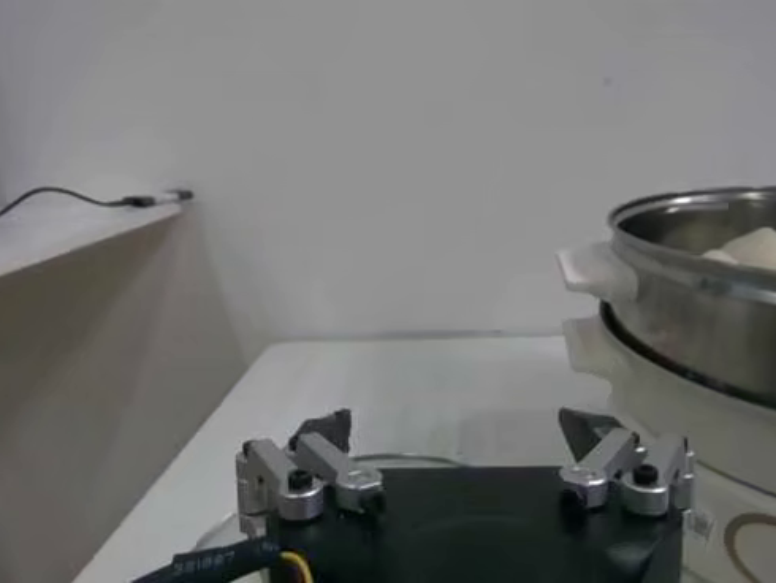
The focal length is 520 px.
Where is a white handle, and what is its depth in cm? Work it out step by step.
Position in the image: (599, 274)
Endpoints: (562, 272), (634, 272)
Apparent span = 634 - 562 = 72 px
Real span ≈ 4.6 cm
Depth = focal length * real span / apparent span = 520 * 4.6 / 72 = 33.2 cm
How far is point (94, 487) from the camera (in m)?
0.85
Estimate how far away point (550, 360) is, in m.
0.64
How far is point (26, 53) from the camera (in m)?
0.65
